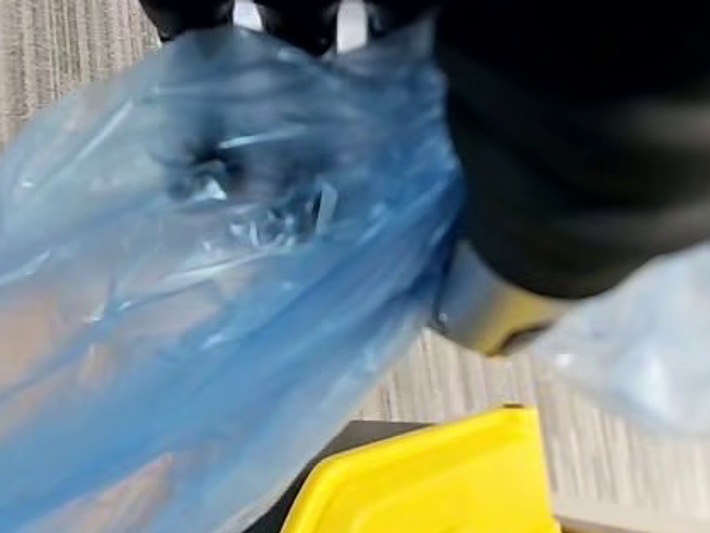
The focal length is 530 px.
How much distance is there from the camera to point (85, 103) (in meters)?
0.115

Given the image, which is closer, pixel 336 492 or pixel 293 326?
pixel 293 326

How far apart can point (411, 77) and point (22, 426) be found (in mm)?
102

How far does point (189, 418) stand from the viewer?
111 millimetres

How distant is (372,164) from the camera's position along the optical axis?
101mm

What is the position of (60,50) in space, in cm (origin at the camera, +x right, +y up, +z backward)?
(-35.3, 26.1, -65.8)

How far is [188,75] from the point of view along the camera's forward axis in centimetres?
11.0

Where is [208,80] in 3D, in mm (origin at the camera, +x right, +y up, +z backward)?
(-29, 38, -108)

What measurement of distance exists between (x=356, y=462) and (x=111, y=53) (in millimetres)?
608

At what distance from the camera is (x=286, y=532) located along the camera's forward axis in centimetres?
34.7

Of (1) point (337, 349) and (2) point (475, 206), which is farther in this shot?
(1) point (337, 349)

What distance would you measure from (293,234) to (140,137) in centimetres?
3.8

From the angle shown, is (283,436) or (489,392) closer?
(283,436)

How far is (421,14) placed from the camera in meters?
0.089

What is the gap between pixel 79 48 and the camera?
67.3 cm

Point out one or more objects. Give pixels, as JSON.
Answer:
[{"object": "bag", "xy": [172, 320]}]

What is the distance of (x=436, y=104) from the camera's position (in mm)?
97

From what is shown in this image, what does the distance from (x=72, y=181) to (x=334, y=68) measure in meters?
0.056
